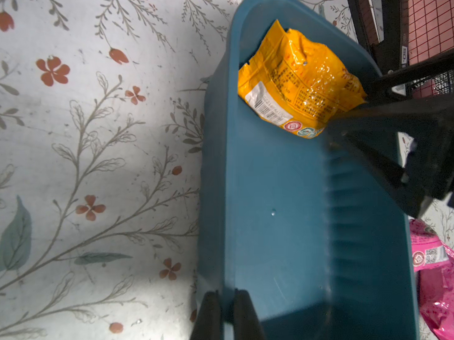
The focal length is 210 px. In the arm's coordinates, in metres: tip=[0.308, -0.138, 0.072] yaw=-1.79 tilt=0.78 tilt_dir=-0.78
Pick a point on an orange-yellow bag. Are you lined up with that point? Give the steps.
Orange-yellow bag: pixel (297, 85)
Where the gripper would land if lowered straight down: (185, 275)
Gap right in the image: about 0.069 m
Gap up in the image: about 0.129 m
Image right, in the arm's axes = (cos(yaw), sin(yaw)) = (cos(-1.79), sin(-1.79)) = (-0.217, -0.976)
Image up, in the arm's axes = (-sin(yaw), cos(yaw)) = (0.976, -0.217)
Move = gap right * image right + gap up * image up = 0.069 * (-0.217, -0.976) + 0.129 * (0.976, -0.217) = (0.111, -0.095) m
New position = tip + move = (0.308, -0.138) + (0.111, -0.095) = (0.419, -0.233) m
Distance to move = sqrt(0.111^2 + (-0.095)^2) = 0.146 m
Lined up (within 0.02 m)? 0.146 >= 0.02, so no
